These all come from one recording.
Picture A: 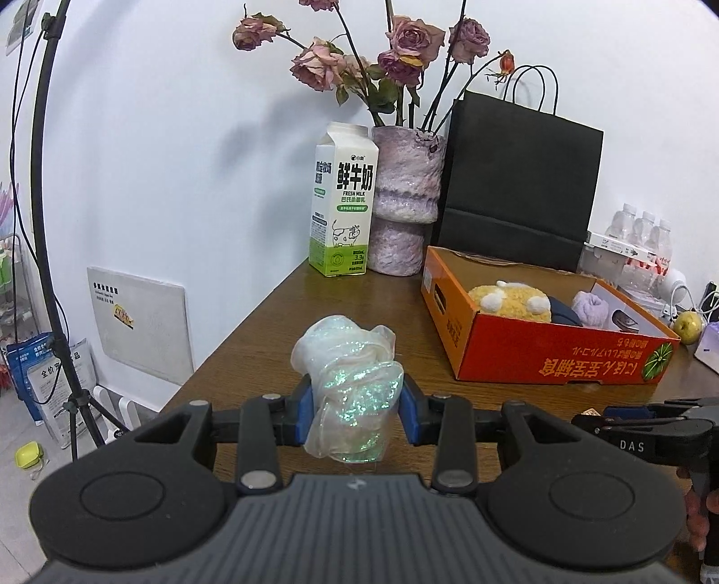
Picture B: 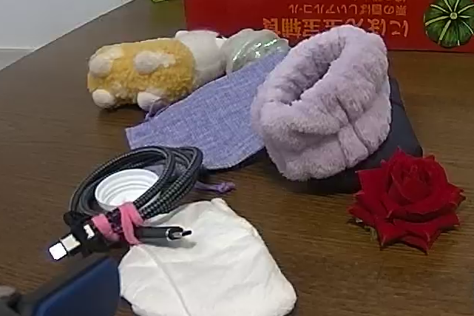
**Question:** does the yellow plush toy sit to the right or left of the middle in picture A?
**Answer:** Right.

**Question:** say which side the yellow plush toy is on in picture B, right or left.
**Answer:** Left.

